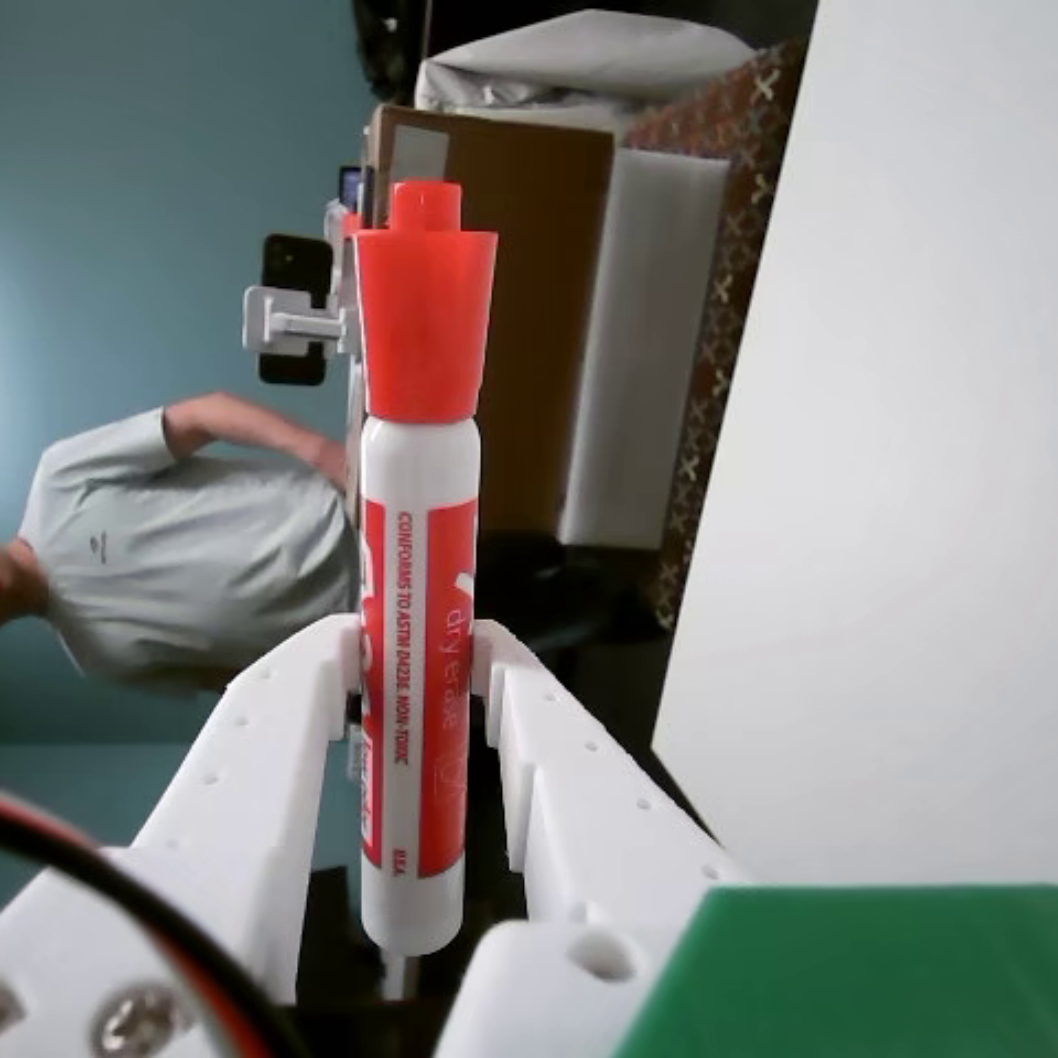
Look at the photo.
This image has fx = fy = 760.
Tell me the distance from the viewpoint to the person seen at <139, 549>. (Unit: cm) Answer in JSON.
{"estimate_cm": 125}
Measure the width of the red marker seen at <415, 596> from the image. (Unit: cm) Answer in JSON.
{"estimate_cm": 2}
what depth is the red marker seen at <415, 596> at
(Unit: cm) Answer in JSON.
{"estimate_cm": 14}
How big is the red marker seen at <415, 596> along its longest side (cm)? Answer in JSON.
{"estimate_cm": 15}
